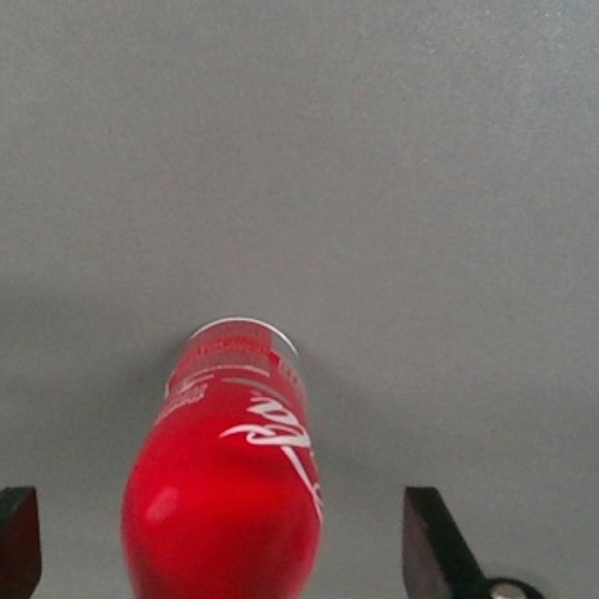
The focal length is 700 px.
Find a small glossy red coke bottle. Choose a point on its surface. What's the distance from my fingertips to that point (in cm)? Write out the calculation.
Where the fingertips would meet: pixel (213, 506), depth ≈ 15.5 cm
Small glossy red coke bottle: pixel (223, 491), depth ≈ 16.0 cm
Ahead = object depth - fingertip depth = 16.0 - 15.5 = 0.5 cm
Right of the fingertips ≈ 0.2 cm
Down from the fingertips ≈ -0.2 cm
Straight-line distance = sqrt(ahead^2 + right^2 + down^2) = sqrt(0.5^2 + 0.2^2 + (-0.2)^2) = 0.6 cm
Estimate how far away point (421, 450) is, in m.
0.294
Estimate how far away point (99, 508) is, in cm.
29.7
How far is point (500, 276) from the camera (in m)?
0.281
